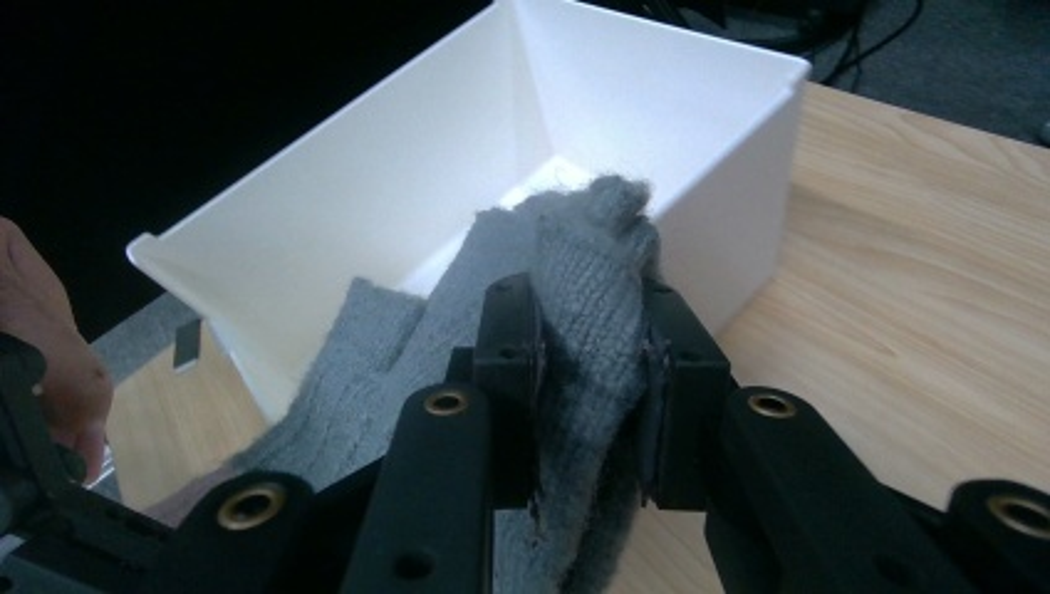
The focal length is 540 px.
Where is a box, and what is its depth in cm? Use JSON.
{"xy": [565, 92], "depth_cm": 38.1}
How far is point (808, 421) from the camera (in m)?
0.07
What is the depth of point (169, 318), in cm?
135.0
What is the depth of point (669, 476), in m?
0.08
